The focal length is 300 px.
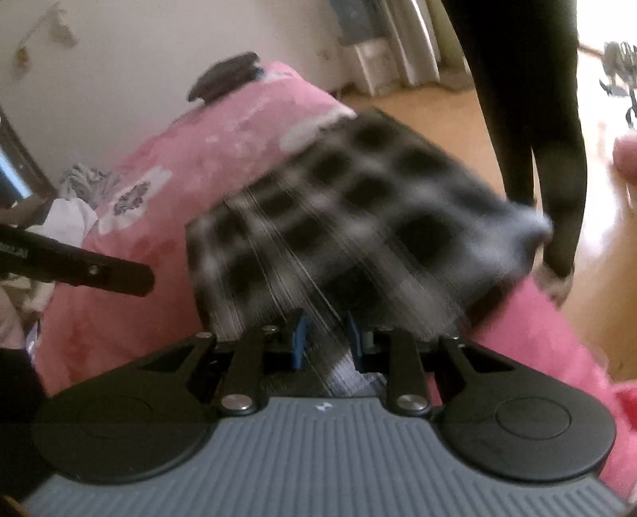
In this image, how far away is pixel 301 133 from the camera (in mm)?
432

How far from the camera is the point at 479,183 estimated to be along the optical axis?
0.21 metres

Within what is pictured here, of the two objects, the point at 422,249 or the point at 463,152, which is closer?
the point at 422,249

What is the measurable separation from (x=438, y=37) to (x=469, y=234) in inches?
82.08

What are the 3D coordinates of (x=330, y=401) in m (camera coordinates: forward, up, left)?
(0.057, -0.032, -0.001)

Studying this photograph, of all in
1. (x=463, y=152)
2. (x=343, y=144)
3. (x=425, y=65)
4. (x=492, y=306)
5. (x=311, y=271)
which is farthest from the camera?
(x=425, y=65)

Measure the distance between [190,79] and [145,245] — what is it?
1.70 metres

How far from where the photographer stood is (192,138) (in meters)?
0.70

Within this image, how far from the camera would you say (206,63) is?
1542 millimetres

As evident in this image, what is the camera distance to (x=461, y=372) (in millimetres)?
64

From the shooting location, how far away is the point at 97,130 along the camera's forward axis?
5.064 ft

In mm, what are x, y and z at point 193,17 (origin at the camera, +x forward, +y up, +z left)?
(1304, 1441, 805)

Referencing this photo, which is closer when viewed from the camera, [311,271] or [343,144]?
[311,271]

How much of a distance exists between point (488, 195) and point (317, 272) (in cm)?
14.2

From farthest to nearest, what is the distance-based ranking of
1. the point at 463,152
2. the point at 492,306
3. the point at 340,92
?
the point at 340,92, the point at 463,152, the point at 492,306

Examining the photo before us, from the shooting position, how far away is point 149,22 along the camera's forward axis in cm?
121.5

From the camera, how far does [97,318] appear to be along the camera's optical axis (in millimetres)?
337

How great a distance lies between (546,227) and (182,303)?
340mm

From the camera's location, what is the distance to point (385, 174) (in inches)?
9.73

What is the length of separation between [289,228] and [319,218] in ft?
0.09

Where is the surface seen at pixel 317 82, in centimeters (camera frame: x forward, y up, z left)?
(184.4, 114.8, 3.6)

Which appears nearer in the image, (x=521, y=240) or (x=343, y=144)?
(x=521, y=240)

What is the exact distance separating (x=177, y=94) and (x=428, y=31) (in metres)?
1.72
